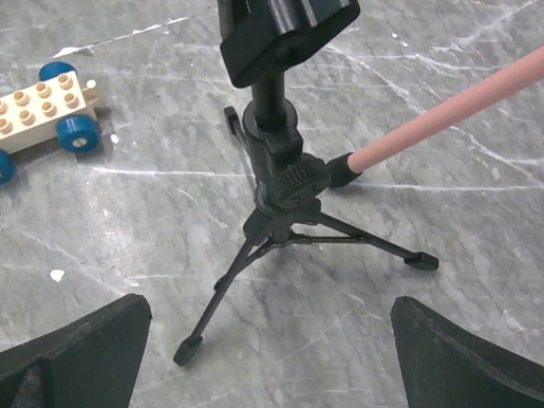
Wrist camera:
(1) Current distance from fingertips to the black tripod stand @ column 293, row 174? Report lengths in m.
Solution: 0.045 metres
